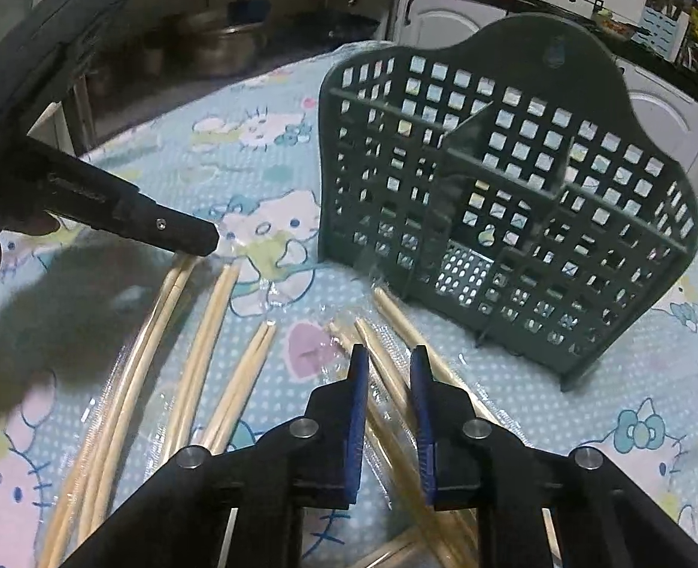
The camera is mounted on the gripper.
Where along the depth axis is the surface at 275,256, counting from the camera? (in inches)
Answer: around 8.8 inches
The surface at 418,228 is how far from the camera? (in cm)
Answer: around 17.4 centimetres
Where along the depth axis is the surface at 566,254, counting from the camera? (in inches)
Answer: around 5.2 inches
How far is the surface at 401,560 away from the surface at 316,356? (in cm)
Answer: around 10.5 centimetres
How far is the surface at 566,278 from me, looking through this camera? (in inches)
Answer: around 5.5 inches
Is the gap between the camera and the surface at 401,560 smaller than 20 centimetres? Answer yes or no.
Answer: yes
